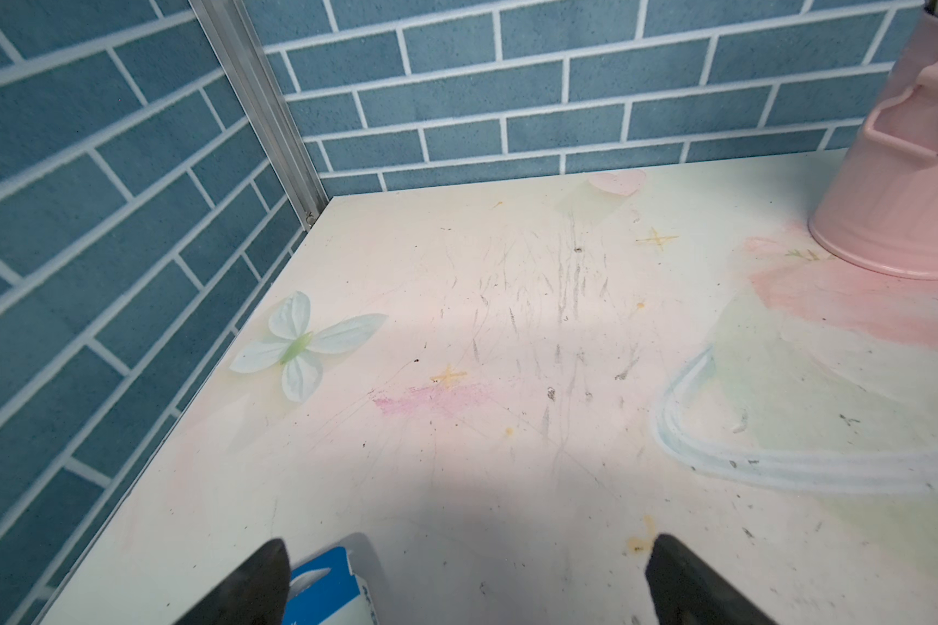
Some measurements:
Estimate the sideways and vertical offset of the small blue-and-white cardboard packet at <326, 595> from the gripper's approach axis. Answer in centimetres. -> 6 cm to the left, 7 cm down
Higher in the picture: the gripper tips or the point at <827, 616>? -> The gripper tips
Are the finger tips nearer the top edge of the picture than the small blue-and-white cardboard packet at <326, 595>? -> Yes
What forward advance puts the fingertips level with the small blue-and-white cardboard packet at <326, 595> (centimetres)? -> About 3 cm
